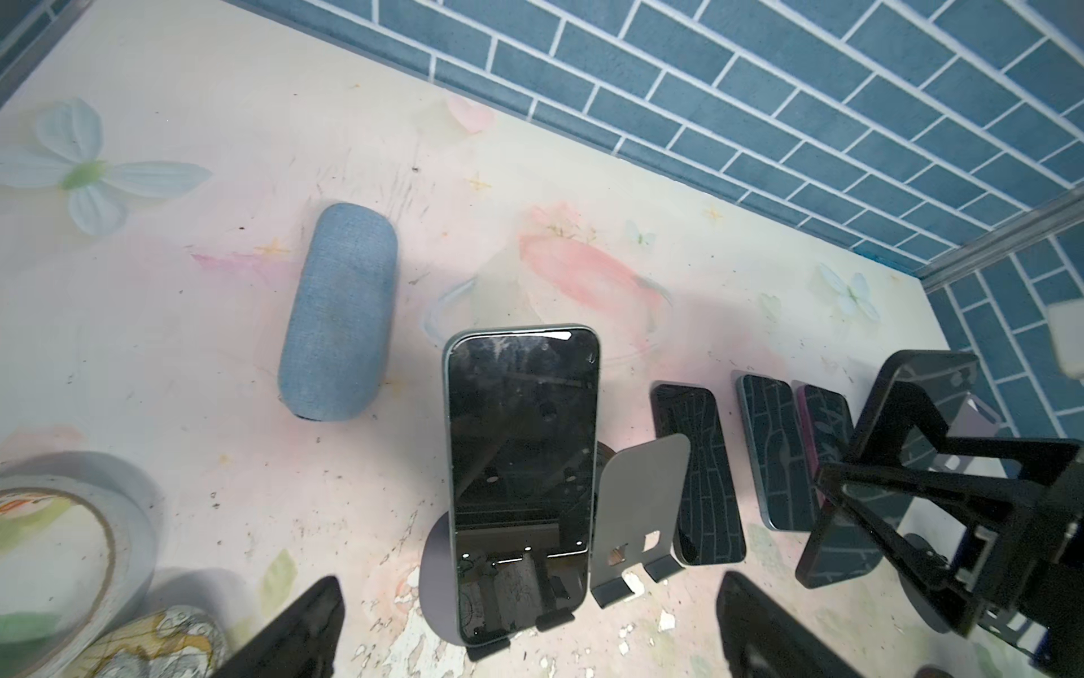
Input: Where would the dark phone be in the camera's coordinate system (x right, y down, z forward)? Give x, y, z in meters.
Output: (-0.003, 0.042, 0.171)
